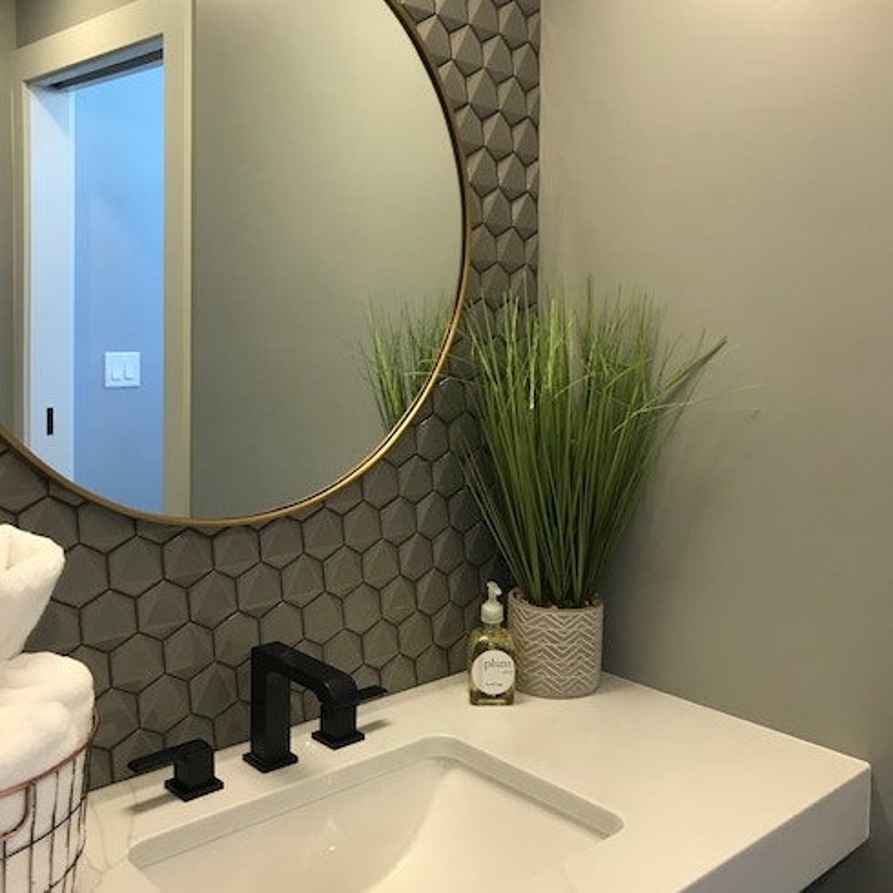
[request] Work out how far the chevron patterned pot is from the camera's viewpoint.
(A) 2.36 m (B) 1.49 m
[reply] A
[request] How far away does the black faucet handle at (183, 768) sit from the point where this was shot?
(A) 2.06 m (B) 3.02 m
[reply] A
[request] depth of the soap dispenser pump
(A) 3.59 m (B) 2.33 m
[reply] B
[request] Work out how far the artificial grass plant at (567, 432) is from the camera's viewpoint.
(A) 2.32 m (B) 3.68 m
[reply] A
[request] How far is the black faucet at (279, 704) from where the picture was taken?
(A) 1.36 m (B) 2.14 m
[reply] B
[request] Find the real distance, not the image one, between the black faucet handle at (183, 768) and the soap dispenser pump at (491, 655).
(A) 0.32 m (B) 0.49 m
[reply] B
[request] Give the 3D distance separating the chevron patterned pot at (556, 647) and the artificial grass plant at (567, 432).
(A) 0.14 m (B) 0.67 m (C) 0.31 m
[reply] C
[request] Less than 1 m from the camera: is that where the spot at (250, 739) is?
(A) No (B) Yes
[reply] A
